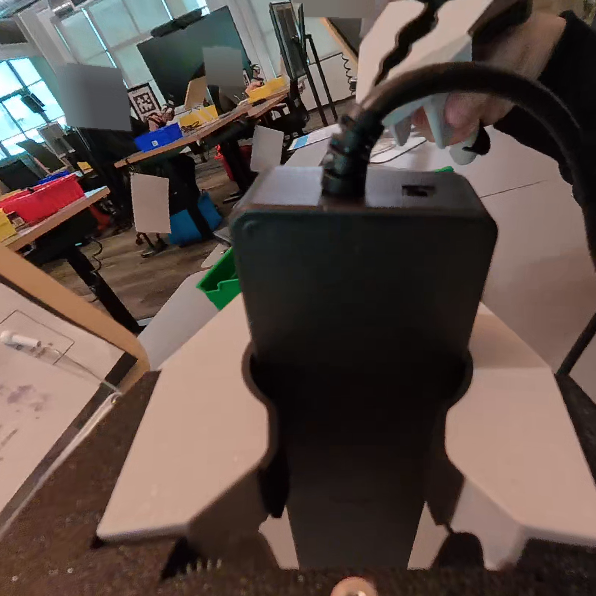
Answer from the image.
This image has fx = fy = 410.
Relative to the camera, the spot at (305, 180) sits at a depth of 8.2 cm.
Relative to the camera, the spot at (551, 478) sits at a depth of 6.1 cm.
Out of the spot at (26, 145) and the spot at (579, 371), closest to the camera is the spot at (579, 371).
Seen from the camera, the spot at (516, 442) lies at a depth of 6.9 cm.
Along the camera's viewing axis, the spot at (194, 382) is 9.3 cm out.
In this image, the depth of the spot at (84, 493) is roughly 7.1 cm.
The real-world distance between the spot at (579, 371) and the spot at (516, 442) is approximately 30.3 cm.
